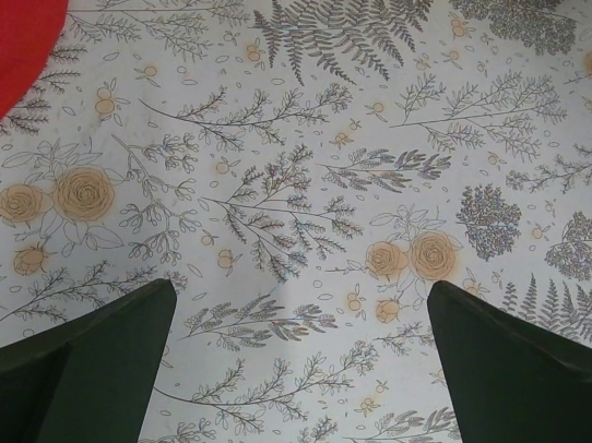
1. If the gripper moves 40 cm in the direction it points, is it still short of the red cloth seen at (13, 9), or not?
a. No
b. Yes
a. No
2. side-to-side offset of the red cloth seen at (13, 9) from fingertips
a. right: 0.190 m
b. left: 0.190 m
b. left: 0.190 m
